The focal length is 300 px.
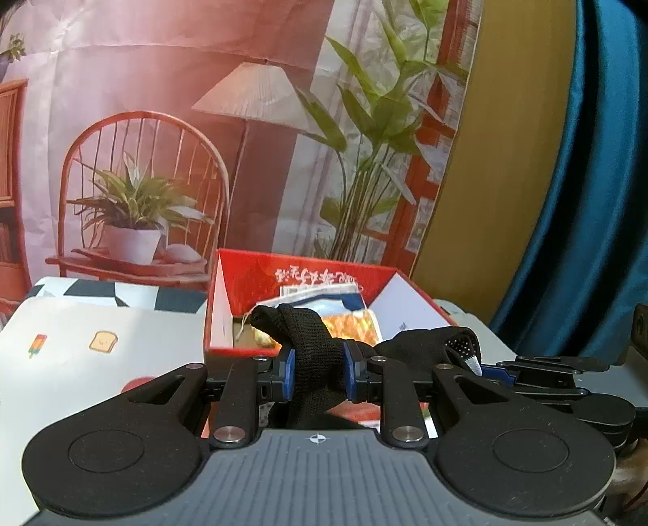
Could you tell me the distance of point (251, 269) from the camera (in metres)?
0.425

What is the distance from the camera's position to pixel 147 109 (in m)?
0.443

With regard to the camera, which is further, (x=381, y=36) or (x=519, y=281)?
(x=519, y=281)

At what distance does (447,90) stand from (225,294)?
65.5 centimetres

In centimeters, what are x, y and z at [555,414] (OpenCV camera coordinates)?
(6.0, 3.6, 5.3)

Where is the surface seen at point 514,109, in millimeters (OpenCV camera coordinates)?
(500, -421, 578)

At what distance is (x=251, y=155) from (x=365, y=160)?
24.0cm

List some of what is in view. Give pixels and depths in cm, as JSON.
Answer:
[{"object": "red strawberry box", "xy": [301, 275], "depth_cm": 45.0}]

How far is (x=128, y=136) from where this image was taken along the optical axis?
45.5cm

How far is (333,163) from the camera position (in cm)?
60.3

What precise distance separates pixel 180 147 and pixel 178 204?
0.384 feet

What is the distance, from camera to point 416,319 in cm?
41.2

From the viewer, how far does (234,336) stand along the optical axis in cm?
42.4

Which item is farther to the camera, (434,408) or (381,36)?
(381,36)

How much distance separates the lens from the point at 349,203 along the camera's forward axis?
655mm

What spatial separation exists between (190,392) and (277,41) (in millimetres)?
609

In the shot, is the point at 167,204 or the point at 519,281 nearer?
the point at 167,204

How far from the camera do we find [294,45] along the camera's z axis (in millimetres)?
464
